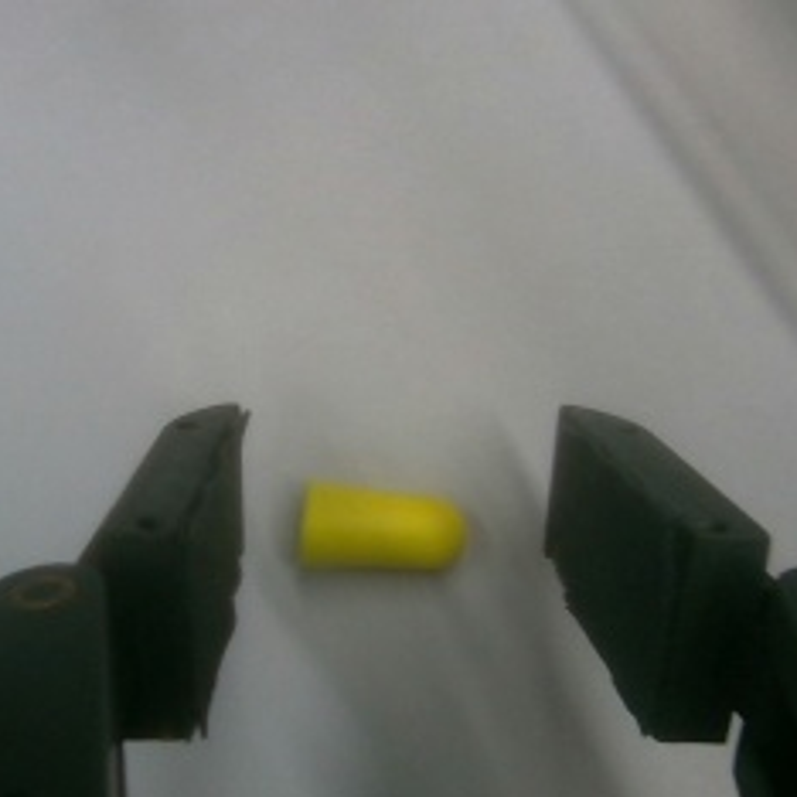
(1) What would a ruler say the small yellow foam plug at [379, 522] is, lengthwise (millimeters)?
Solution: About 26 millimeters
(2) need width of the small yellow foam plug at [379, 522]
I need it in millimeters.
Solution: About 12 millimeters
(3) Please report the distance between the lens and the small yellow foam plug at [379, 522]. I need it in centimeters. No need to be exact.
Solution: About 11 centimeters
